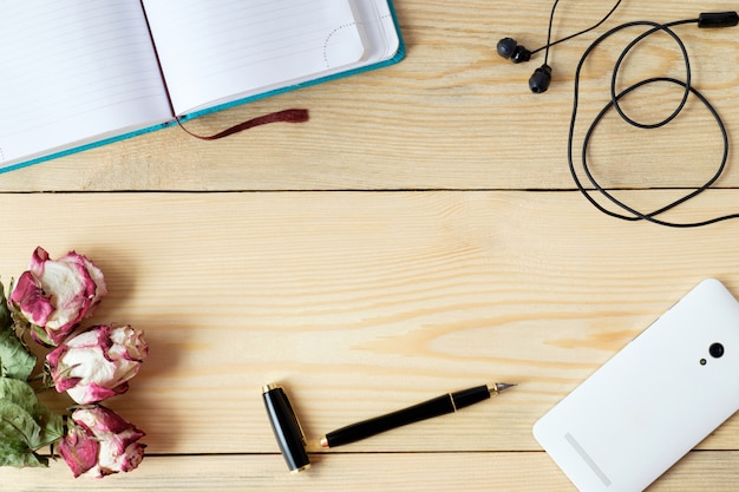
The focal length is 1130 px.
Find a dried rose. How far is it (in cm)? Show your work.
Location: (97, 362)
Edge pixels: (54, 381), (145, 341)
Span in the image = sqrt((145 - 54)^2 + (381 - 341)^2) = 99 px
Physical span: about 6.0 cm
Distance from the camera = focal length * physical span / span in the image = 1130 * 6.0 / 99 = 68.5 cm
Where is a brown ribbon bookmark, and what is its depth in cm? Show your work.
Location: (255, 123)
Edge pixels: (187, 132), (307, 113)
Span in the image = sqrt((307 - 187)^2 + (132 - 113)^2) = 121 px
Physical span: about 7.8 cm
Distance from the camera = focal length * physical span / span in the image = 1130 * 7.8 / 121 = 72.8 cm
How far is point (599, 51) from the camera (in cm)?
72.8
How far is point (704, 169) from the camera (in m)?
0.72
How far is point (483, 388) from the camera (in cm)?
70.7
